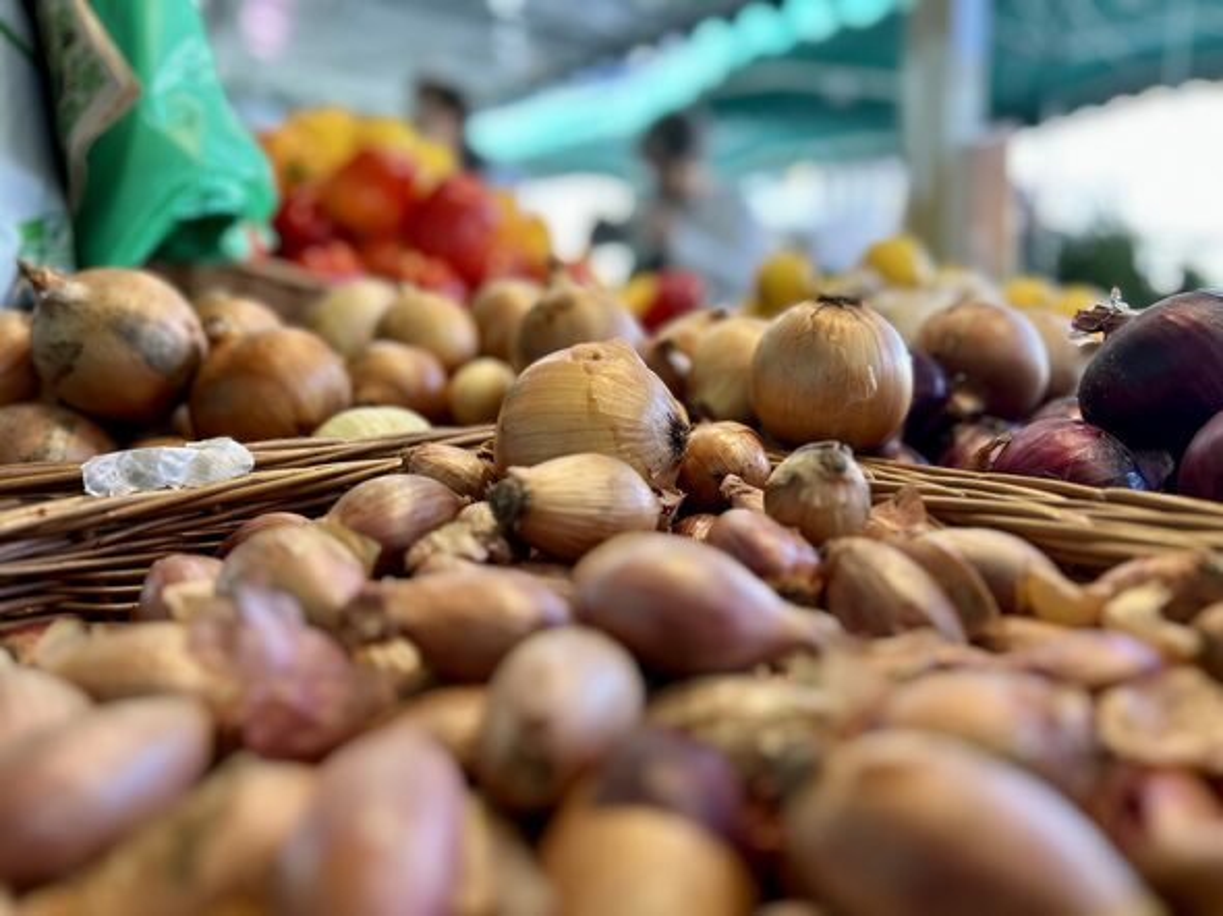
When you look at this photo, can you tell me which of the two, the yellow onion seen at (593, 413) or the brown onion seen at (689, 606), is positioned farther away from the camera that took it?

the yellow onion

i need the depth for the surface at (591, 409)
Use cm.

62.1cm

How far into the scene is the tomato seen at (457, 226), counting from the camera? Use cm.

119.7cm

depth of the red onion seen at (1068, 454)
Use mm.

639mm

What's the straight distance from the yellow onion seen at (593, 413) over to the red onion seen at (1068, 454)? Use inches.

7.3in

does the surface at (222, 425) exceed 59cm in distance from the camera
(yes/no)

yes

